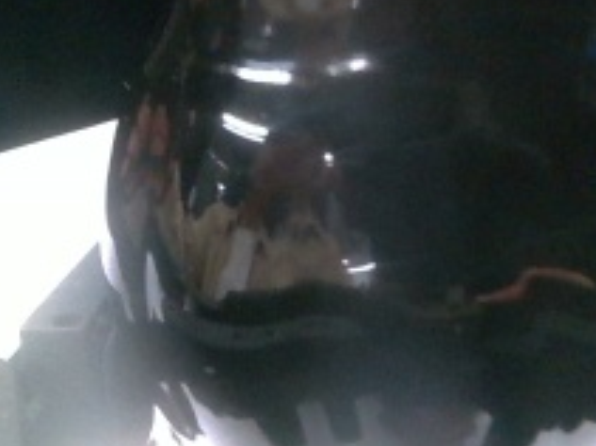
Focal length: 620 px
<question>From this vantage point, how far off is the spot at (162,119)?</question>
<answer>The depth is 66 millimeters.</answer>
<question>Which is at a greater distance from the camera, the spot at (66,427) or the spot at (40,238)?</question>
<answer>The spot at (40,238) is further away.</answer>
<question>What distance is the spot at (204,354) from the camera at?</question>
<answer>I'd say 68 millimeters.</answer>
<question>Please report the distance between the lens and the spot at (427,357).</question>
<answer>61 millimeters from the camera.</answer>
